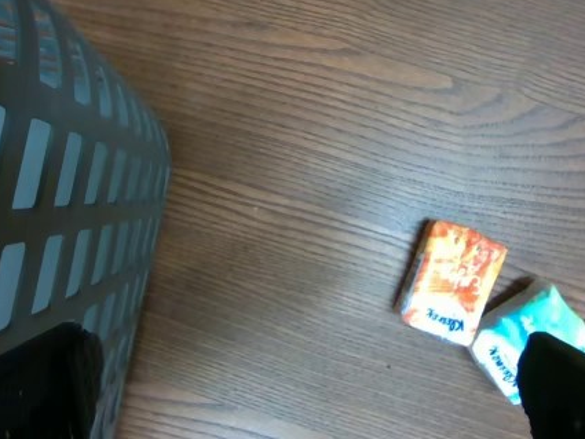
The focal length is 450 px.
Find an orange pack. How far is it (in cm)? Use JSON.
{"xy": [459, 259], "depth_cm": 30.9}
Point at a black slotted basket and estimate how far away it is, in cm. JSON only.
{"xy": [11, 226], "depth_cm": 12.3}
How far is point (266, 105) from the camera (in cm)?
33.9
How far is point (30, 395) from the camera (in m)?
0.08
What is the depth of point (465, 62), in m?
0.34
